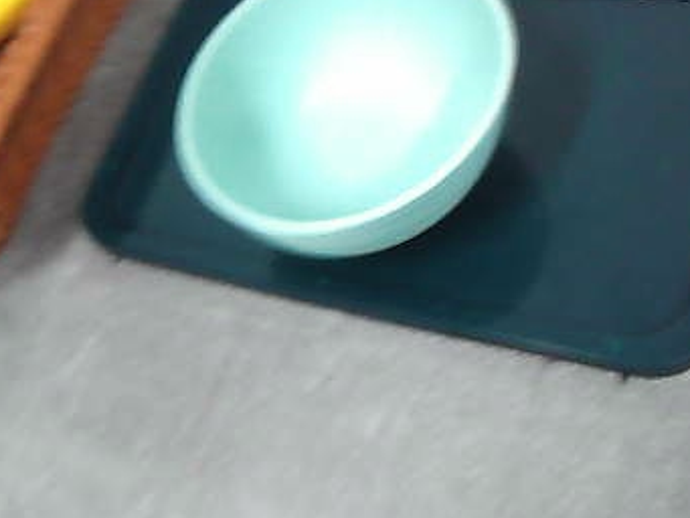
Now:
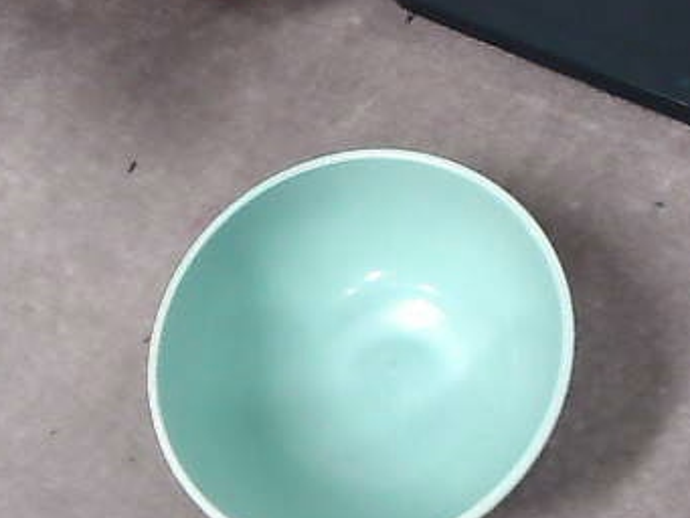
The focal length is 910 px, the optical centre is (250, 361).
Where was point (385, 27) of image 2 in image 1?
[98, 272]
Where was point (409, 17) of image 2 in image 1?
[116, 260]
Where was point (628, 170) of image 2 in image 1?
[301, 356]
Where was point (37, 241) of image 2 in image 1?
out of view
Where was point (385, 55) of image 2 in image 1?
[100, 295]
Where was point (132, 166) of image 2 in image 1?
out of view
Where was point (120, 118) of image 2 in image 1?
out of view
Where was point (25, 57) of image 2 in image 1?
out of view
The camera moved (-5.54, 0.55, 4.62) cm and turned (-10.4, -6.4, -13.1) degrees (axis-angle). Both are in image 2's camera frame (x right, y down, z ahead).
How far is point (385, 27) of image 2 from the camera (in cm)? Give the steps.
Same point in image 1: (98, 272)
Lens distortion: small
With the camera's turn undone = (98, 272) rotated by (10.4, 6.4, 13.1) degrees = (240, 82)
Shift in x = 240 − 385 = -145 px
Pixels from centre = 240 − 250 = -10 px
Depth = (focal length × move right − pixels from centre × move ahead) / shift = (910 × (-5.54) − (-10) × 4.62) / (-145) = (-5041.4 − (-46.2)) / (-145) = -4995.2 / (-145) = 34.4 cm
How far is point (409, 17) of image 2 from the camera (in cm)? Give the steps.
Same point in image 1: (116, 260)
Lens distortion: small
With the camera's turn undone = (116, 260) rotated by (10.4, 6.4, 13.1) degrees = (261, 73)
Shift in x = 261 − 409 = -148 px
Pixels from centre = 261 − 250 = 11 px
Depth = (focal length × move right − pixels from centre × move ahead) / shift = (910 × (-5.54) − 11 × 4.62) / (-148) = (-5041.4 − 50.82) / (-148) = -5092.22 / (-148) = 34.4 cm
